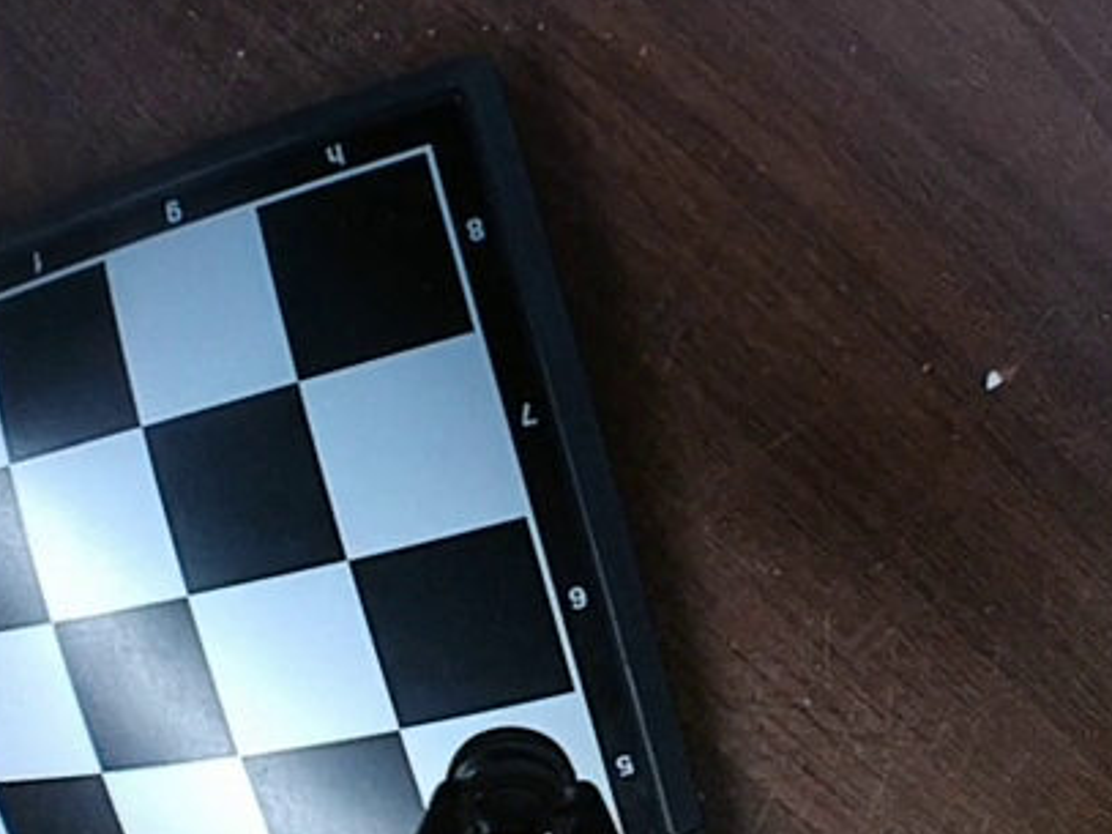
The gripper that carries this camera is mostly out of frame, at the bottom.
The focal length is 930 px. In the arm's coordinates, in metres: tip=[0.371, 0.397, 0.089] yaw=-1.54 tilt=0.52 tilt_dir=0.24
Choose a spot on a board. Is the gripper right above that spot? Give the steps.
Board: at (88, 581)
Spot straight below the gripper: (514, 826)
Error right in the image: about -0.087 m
Error up in the image: about 0.015 m
Image right, in the arm's axes = (cos(yaw), sin(yaw)) = (cos(-1.54), sin(-1.54)) = (0.031, -1.000)
Image up, in the arm's axes = (-sin(yaw), cos(yaw)) = (1.000, 0.031)
Move = error right * image right + error up * image up = -0.087 * (0.031, -1.000) + 0.015 * (1.000, 0.031) = (0.012, 0.087) m
Target = tip + move = (0.371, 0.397) + (0.012, 0.087) = (0.383, 0.484) m
Distance to move = sqrt(0.012^2 + 0.087^2) = 0.088 m
Lined up (within 0.02 m)? 0.088 >= 0.02, so no
